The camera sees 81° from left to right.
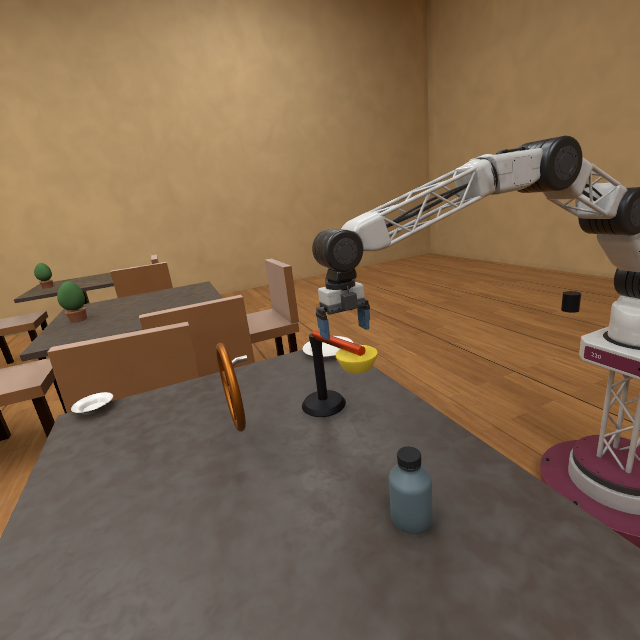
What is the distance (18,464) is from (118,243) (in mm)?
3685

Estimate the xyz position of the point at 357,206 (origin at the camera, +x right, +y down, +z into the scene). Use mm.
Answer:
(654, -1978, 6485)

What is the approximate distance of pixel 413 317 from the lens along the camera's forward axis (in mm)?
3897

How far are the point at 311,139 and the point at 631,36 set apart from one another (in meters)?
3.912

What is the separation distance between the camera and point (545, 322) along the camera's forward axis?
3379mm

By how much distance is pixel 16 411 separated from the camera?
2868 mm

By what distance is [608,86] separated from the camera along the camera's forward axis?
4049mm

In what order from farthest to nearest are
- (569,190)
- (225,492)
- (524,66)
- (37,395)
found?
(524,66) → (37,395) → (569,190) → (225,492)

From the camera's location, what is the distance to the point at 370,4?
18.785 ft

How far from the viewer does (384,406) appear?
40.80 inches

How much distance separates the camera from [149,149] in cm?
505.6

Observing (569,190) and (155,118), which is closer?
(569,190)

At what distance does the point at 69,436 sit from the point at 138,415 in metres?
0.183

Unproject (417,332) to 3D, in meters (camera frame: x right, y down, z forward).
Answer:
(0.915, 0.117, 3.491)

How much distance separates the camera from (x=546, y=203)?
497.4 cm

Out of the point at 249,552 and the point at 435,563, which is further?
the point at 249,552

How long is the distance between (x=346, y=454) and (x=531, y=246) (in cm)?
551.7

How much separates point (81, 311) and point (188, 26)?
4.607 meters

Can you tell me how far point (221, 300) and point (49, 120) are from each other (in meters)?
4.593

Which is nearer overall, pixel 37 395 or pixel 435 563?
pixel 435 563

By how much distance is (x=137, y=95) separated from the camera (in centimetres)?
485.4

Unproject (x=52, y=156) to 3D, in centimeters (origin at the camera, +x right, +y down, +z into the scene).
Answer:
(-335.5, -205.1, 466.6)

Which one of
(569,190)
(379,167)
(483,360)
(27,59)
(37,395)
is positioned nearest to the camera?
(569,190)
